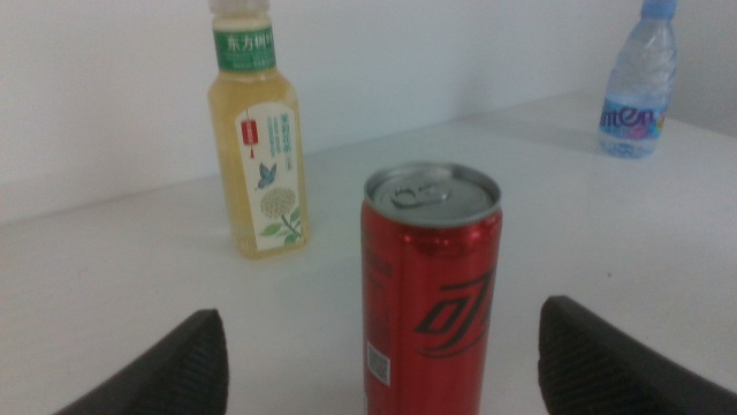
> A stop to keep the bottle at pixel (255, 110) from being dragged toward the gripper should go on which side of the bottle at pixel (255, 110), left or right, in the camera's view?
A. left
B. right
B.
> Would the bottle at pixel (255, 110) be in the half of this photo touching the neighbouring image if the neighbour went on the left?
A. yes
B. no
A.
